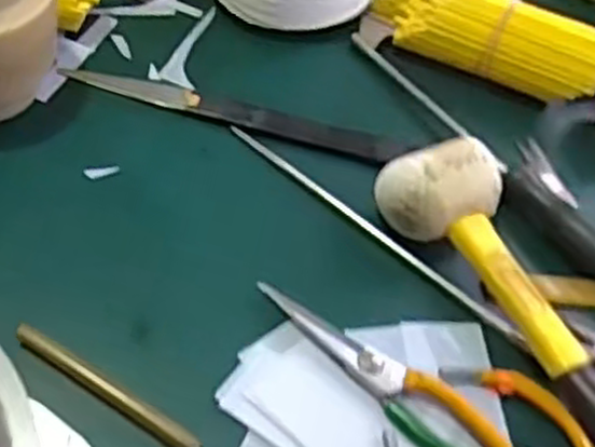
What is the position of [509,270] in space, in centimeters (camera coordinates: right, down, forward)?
(10.9, 2.7, 47.9)

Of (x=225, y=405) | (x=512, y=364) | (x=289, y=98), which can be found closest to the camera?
(x=225, y=405)

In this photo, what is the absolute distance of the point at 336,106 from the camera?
57.1 centimetres

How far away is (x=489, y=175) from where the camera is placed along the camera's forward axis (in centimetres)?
49.6

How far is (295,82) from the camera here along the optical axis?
1.906ft

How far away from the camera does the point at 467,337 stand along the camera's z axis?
1.566 feet

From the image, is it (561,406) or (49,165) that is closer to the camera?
(561,406)

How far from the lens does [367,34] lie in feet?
2.025

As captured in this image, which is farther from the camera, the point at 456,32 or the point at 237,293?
the point at 456,32

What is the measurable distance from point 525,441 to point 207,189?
0.227m

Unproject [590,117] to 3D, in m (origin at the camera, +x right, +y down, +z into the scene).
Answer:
(0.183, -0.067, 0.606)

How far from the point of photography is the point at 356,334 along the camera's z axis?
470 mm

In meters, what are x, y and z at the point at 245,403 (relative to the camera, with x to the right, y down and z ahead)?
(-0.028, 0.095, 0.426)

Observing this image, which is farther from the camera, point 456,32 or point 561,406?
point 456,32

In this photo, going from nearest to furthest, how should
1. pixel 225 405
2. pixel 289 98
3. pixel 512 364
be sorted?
pixel 225 405 < pixel 512 364 < pixel 289 98

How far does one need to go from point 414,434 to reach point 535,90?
0.268m

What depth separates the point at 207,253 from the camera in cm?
49.0

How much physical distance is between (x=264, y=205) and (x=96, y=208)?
0.345 ft

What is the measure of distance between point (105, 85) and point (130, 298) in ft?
0.568

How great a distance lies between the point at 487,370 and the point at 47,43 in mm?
326

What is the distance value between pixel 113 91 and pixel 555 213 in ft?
0.940

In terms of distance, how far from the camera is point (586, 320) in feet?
1.638

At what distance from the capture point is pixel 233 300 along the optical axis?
1.552ft
